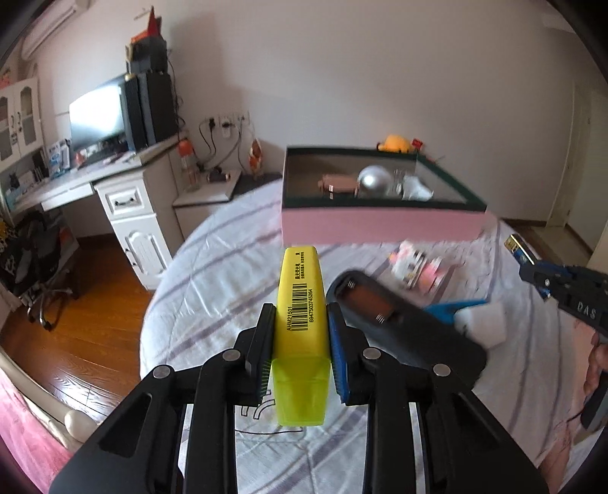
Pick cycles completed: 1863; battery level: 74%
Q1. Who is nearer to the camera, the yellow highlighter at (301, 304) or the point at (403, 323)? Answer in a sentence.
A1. The yellow highlighter is nearer.

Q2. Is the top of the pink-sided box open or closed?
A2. Open

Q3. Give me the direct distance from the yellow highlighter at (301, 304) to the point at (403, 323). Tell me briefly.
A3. Close to 0.094 meters.

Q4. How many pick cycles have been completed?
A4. 1863 pick cycles

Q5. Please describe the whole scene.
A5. In a room with pale walls and a wooden floor, a black gripper holds a highlighter over a surface covered in light striped fabric. An open box with a few things inside sits on the fabric, with a dark oblong object and other small items nearby. A white desk with a lit monitor stands on the left, and part of a second gripper and a hand show on the right.

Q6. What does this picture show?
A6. A gripper holds a yellow highlighter above a round surface covered in pale striped cloth, with a box and several small items on it.

